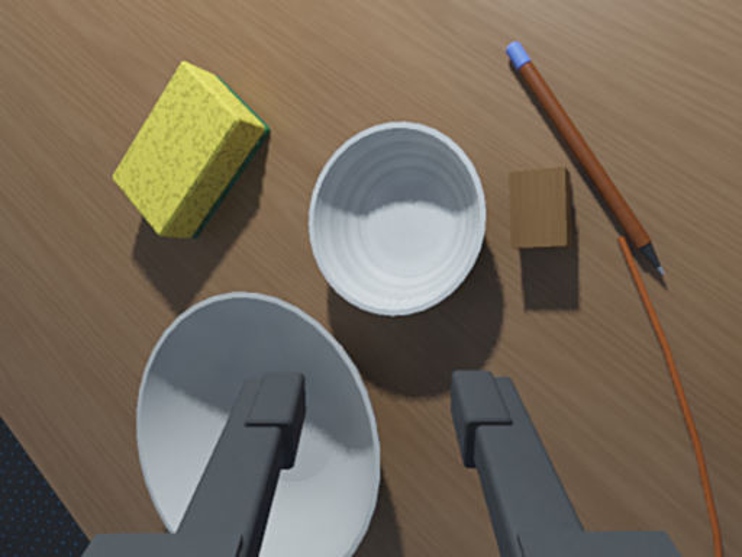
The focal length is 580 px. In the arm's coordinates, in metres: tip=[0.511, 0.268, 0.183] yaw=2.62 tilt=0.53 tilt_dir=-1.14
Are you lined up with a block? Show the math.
Block: at (539, 208)
Going straight down, the gripper lands at: (529, 325)
Gap right in the picture ≈ 0.009 m
Gap up in the picture ≈ 0.062 m
Picture right, in the arm's axes = (cos(yaw), sin(yaw)) = (cos(2.62), sin(2.62)) = (-0.867, 0.498)
Picture up, in the arm's axes = (-sin(yaw), cos(yaw)) = (-0.498, -0.867)
Move = gap right × picture right + gap up × picture up = 0.009 × (-0.867, 0.498) + 0.062 × (-0.498, -0.867) = (-0.039, -0.049) m
New position = tip + move = (0.511, 0.268) + (-0.039, -0.049) = (0.472, 0.219) m
Distance to move = √((-0.039)² + (-0.049)²) = 0.063 m
Lined up (within 0.02 m)? 0.063 ≥ 0.02, so no
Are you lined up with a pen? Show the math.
Pen: at (583, 154)
Going straight down, the gripper lands at: (529, 325)
Gap right in the picture ≈ 0.029 m
Gap up in the picture ≈ 0.090 m
Picture right, in the arm's axes = (cos(yaw), sin(yaw)) = (cos(2.62), sin(2.62)) = (-0.867, 0.498)
Picture up, in the arm's axes = (-sin(yaw), cos(yaw)) = (-0.498, -0.867)
Move = gap right × picture right + gap up × picture up = 0.029 × (-0.867, 0.498) + 0.090 × (-0.498, -0.867) = (-0.070, -0.064) m
New position = tip + move = (0.511, 0.268) + (-0.070, -0.064) = (0.441, 0.204) m
Distance to move = √((-0.070)² + (-0.064)²) = 0.095 m
Lined up (within 0.02 m)? 0.095 ≥ 0.02, so no
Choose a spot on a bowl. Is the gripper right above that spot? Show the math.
Bowl: at (397, 218)
Going straight down, the gripper lands at: (529, 325)
Gap right in the picture ≈ -0.078 m
Gap up in the picture ≈ 0.063 m
Picture right, in the arm's axes = (cos(yaw), sin(yaw)) = (cos(2.62), sin(2.62)) = (-0.867, 0.498)
Picture up, in the arm's axes = (-sin(yaw), cos(yaw)) = (-0.498, -0.867)
Move = gap right × picture right + gap up × picture up = -0.078 × (-0.867, 0.498) + 0.063 × (-0.498, -0.867) = (0.036, -0.093) m
New position = tip + move = (0.511, 0.268) + (0.036, -0.093) = (0.547, 0.175) m
Distance to move = √(0.036² + (-0.093)²) = 0.100 m
Lined up (within 0.02 m)? 0.100 ≥ 0.02, so no
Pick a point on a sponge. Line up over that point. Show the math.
Sponge: at (190, 153)
Going straight down, the gripper lands at: (529, 325)
Gap right in the picture ≈ -0.211 m
Gap up in the picture ≈ 0.110 m
Picture right, in the arm's axes = (cos(yaw), sin(yaw)) = (cos(2.62), sin(2.62)) = (-0.867, 0.498)
Picture up, in the arm's axes = (-sin(yaw), cos(yaw)) = (-0.498, -0.867)
Move = gap right × picture right + gap up × picture up = -0.211 × (-0.867, 0.498) + 0.110 × (-0.498, -0.867) = (0.128, -0.200) m
New position = tip + move = (0.511, 0.268) + (0.128, -0.200) = (0.639, 0.068) m
Distance to move = √(0.128² + (-0.200)²) = 0.237 m
Lined up already (within 0.02 m)? 0.237 ≥ 0.02, so no
